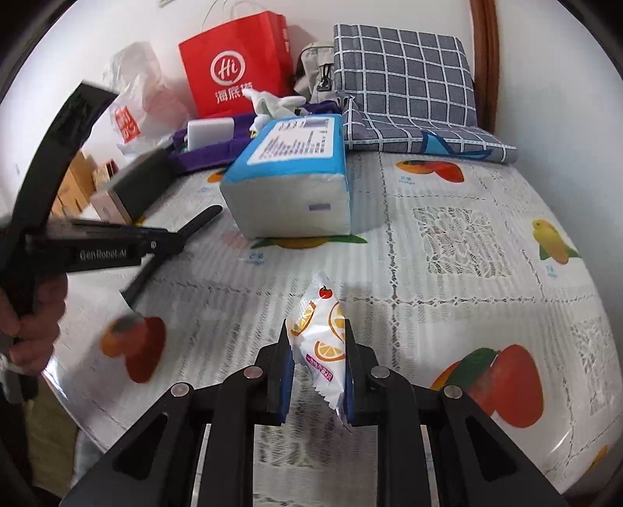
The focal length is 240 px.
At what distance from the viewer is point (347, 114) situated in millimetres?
299

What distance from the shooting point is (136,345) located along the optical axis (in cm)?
13.5

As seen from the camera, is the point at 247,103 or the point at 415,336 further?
the point at 247,103

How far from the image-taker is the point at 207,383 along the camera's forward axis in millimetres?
117

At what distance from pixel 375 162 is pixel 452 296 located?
0.624 feet

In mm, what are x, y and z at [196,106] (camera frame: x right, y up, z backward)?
(-295, 387, -438)

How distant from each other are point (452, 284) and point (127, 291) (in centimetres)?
25.8

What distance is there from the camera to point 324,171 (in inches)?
5.69

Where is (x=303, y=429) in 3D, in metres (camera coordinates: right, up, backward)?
(-0.006, -0.081, -0.098)

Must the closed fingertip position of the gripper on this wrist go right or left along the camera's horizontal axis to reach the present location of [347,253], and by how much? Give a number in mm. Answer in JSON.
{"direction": "right", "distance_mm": 21}

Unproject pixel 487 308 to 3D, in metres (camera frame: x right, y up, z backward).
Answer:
(0.110, -0.028, -0.124)

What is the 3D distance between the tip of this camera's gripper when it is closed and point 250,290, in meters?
0.057

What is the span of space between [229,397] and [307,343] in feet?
0.132

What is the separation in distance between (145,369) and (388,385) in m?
0.154

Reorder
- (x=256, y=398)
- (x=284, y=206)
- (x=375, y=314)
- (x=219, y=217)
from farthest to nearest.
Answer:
(x=219, y=217) → (x=284, y=206) → (x=375, y=314) → (x=256, y=398)

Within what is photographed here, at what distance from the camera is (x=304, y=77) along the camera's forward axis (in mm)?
407

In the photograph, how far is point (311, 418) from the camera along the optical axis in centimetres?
10.2

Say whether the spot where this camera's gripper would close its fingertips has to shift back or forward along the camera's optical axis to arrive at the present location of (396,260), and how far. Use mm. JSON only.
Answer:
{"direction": "forward", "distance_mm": 30}

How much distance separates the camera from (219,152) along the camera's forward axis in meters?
0.293

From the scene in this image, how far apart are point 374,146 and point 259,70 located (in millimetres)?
337

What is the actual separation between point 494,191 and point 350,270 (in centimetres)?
20.7

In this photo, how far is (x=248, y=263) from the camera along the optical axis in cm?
17.4

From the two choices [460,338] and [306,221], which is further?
[306,221]

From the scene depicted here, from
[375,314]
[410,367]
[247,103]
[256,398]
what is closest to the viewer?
[256,398]

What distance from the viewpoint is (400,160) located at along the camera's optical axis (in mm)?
262

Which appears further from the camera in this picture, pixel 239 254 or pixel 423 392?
pixel 239 254

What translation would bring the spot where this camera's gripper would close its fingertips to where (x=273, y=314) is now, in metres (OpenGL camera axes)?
(-0.027, 0.006, -0.015)
